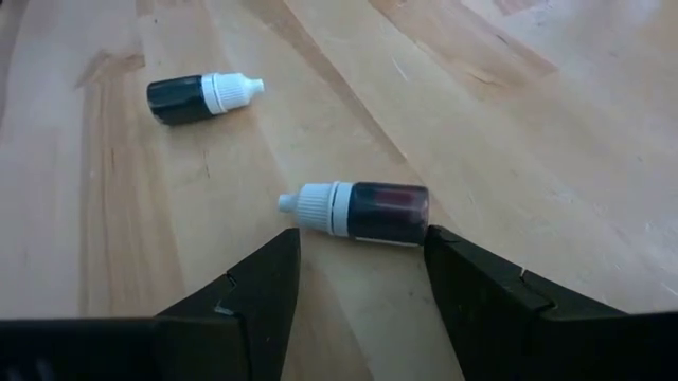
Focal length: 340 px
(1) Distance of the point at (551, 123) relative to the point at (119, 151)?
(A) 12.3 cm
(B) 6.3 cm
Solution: A
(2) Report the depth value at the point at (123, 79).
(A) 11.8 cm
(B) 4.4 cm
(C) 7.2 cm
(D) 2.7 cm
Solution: A
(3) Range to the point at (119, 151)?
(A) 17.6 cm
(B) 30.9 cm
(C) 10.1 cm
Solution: C
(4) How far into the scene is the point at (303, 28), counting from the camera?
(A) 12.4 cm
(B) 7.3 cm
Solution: A
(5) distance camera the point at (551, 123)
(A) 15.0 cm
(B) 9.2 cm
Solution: B
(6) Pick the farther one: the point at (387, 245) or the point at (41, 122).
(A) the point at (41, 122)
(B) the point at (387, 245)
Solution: A
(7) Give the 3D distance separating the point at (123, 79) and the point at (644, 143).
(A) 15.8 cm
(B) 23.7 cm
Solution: A
